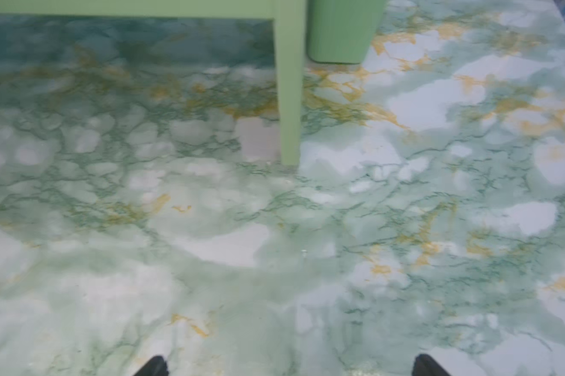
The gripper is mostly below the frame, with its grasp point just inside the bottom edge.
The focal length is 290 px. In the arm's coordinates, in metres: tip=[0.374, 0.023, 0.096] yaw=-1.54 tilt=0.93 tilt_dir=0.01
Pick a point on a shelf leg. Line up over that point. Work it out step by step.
Shelf leg: at (287, 69)
Going straight down, the gripper lands at: (282, 364)
Error right in the picture: about 0.001 m
Error up in the picture: about 0.119 m
Picture right, in the arm's axes = (cos(yaw), sin(yaw)) = (cos(-1.54), sin(-1.54)) = (0.031, -1.000)
Picture up, in the arm's axes = (-sin(yaw), cos(yaw)) = (1.000, 0.031)
Move = error right * picture right + error up * picture up = 0.001 * (0.031, -1.000) + 0.119 * (1.000, 0.031) = (0.119, 0.003) m
Target = tip + move = (0.374, 0.023) + (0.119, 0.003) = (0.493, 0.026) m
Distance to move = sqrt(0.119^2 + 0.003^2) = 0.119 m
Lined up before moving (within 0.02 m)? 0.119 >= 0.02, so no
